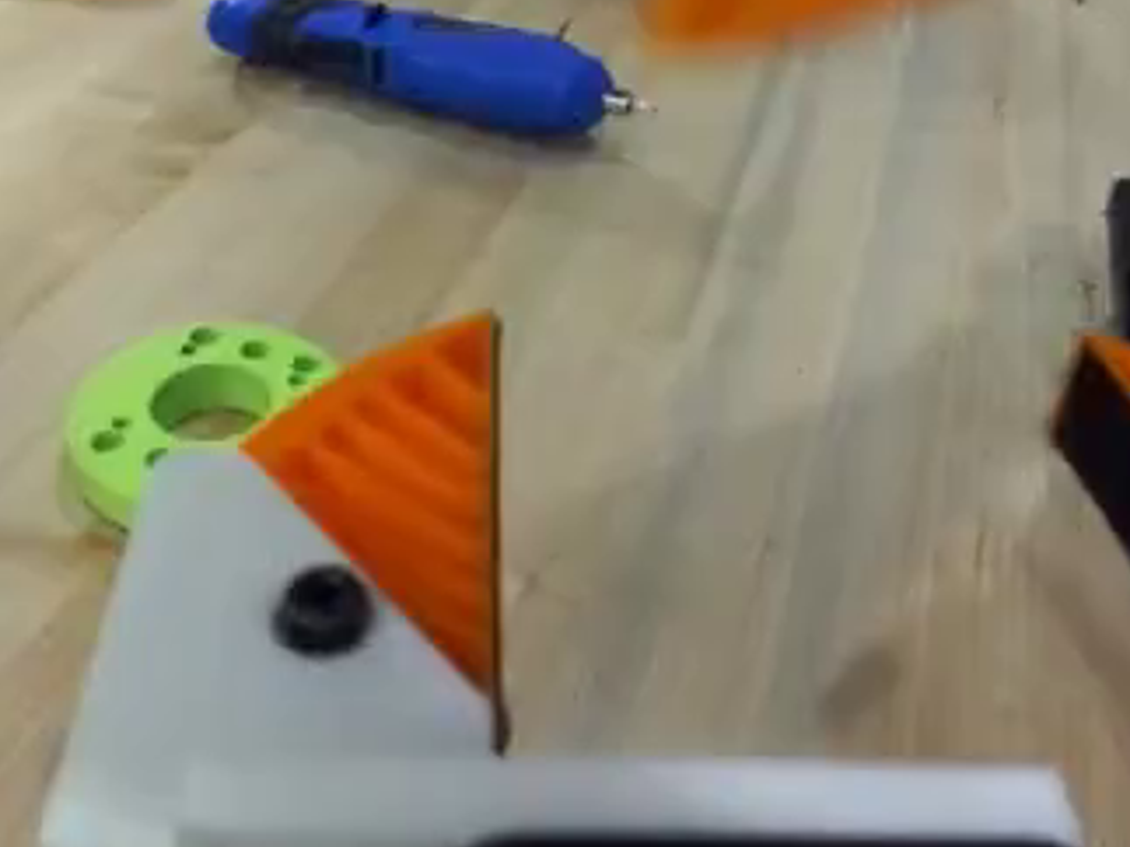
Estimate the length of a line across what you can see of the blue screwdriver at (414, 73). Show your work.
True size ≈ 4.5 cm
Opposite edges: (407, 108), (429, 13)
Apparent size = sqrt((429 - 407)^2 + (108 - 13)^2) = 98 px
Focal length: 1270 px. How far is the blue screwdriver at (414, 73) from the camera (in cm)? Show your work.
Distance from the camera = focal length * true size / apparent size = 1270 * 4.5 / 98 = 58.3 cm
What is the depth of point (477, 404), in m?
0.171
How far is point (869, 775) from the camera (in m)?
0.105
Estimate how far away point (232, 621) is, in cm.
13.3
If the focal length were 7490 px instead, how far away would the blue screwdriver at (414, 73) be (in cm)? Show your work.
Distance from the camera = focal length * true size / apparent size = 7490 * 4.5 / 98 = 343.9 cm
